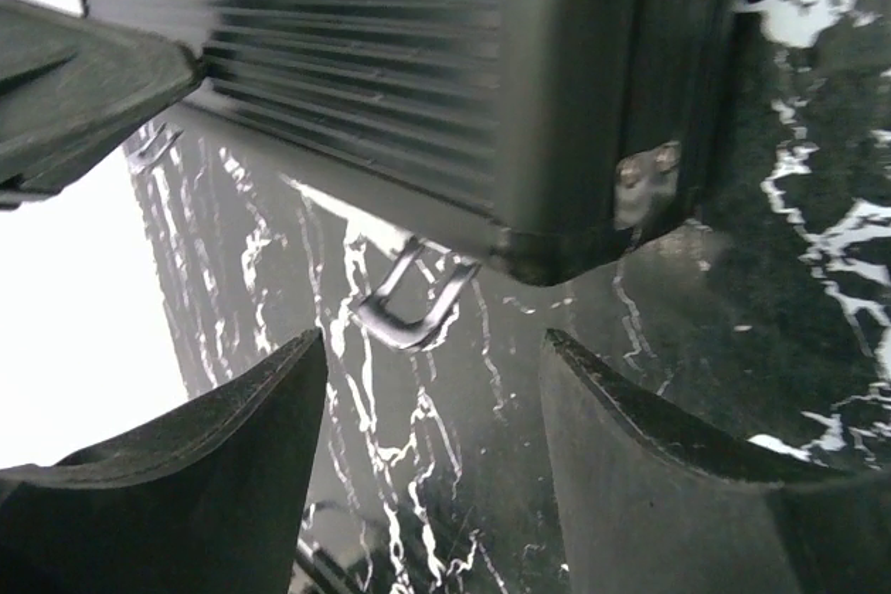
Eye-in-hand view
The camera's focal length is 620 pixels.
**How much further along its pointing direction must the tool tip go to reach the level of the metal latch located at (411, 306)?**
7.3cm

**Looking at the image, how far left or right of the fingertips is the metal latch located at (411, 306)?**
0.9cm to the left

